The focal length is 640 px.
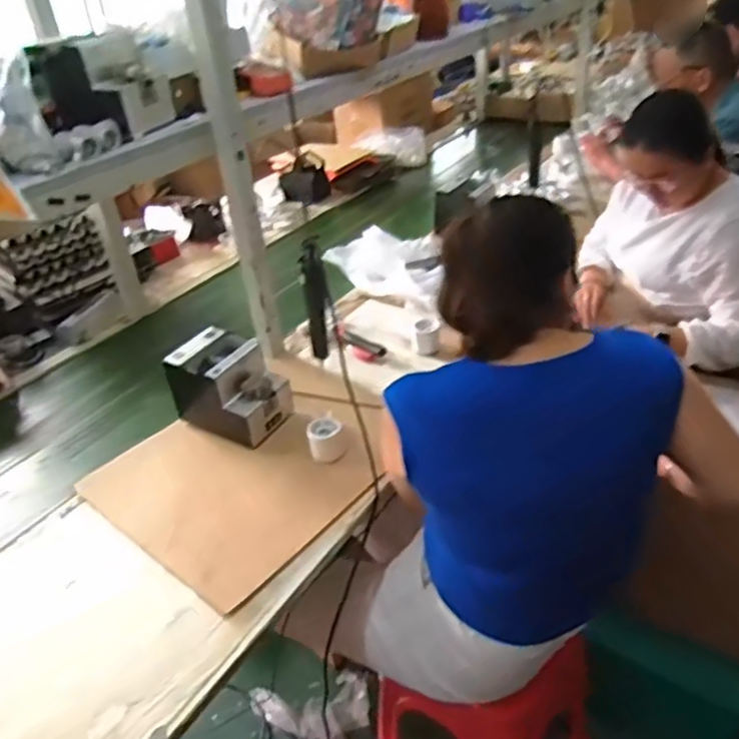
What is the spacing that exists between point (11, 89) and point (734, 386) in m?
1.381

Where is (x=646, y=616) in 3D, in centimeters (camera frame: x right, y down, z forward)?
(55.8, 49.7, 129.9)

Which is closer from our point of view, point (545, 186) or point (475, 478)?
point (475, 478)

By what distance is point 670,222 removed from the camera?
4.671ft

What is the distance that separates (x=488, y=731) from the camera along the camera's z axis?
113.1 cm

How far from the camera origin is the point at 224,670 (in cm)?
84.0

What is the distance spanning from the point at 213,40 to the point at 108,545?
0.827m

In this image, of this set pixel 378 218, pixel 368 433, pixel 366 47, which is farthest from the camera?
pixel 378 218

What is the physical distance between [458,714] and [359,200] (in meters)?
1.739

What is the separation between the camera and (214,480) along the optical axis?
1110 mm

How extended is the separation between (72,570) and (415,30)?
4.806 ft

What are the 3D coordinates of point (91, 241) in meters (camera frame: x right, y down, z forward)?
(-0.699, -0.321, 1.622)

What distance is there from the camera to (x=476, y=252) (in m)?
0.850

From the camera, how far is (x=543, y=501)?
962 mm

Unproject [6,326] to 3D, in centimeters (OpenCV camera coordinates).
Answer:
(-86.6, -10.2, 153.8)

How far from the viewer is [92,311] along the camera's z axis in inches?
63.00

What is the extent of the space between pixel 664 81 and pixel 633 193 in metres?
0.818

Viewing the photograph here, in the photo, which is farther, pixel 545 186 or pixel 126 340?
pixel 545 186

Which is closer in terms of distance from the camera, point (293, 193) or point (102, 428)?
point (102, 428)

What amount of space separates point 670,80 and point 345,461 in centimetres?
171.5

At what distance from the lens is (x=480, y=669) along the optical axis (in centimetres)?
96.0

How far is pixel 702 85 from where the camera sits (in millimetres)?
1962

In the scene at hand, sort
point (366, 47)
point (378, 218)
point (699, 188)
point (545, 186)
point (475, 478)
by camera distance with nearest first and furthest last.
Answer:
point (475, 478)
point (699, 188)
point (366, 47)
point (545, 186)
point (378, 218)
